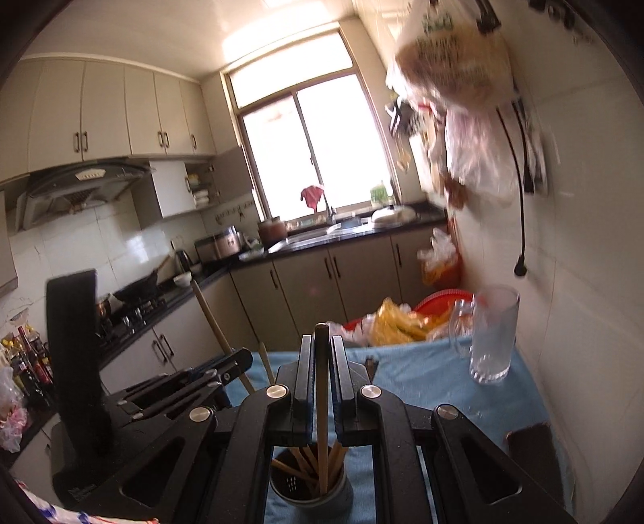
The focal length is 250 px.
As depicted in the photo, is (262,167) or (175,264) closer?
(175,264)

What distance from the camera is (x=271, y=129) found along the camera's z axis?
1.863 meters

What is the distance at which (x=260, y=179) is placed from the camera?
80.42 inches

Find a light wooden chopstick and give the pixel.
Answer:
(321, 403)

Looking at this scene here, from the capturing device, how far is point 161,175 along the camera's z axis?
1391 mm

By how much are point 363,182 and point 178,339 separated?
171.7 cm

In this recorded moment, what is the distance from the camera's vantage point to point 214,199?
2059 millimetres

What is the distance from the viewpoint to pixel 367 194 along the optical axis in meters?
1.886

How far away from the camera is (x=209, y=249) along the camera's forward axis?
1.616 metres

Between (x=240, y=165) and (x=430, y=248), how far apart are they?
1665 millimetres

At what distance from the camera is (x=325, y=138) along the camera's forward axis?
5.877ft

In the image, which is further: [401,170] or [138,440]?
[401,170]

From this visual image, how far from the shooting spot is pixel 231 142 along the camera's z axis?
185.4 cm

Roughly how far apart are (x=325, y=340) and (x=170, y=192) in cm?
185.3

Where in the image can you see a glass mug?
[493, 335]

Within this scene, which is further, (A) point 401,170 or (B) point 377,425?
(A) point 401,170

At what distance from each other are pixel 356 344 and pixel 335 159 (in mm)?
1549

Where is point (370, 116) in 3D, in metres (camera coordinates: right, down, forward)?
(0.416, -1.288, 1.629)

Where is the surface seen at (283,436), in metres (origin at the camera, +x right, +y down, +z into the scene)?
(-0.011, 0.049, 0.065)
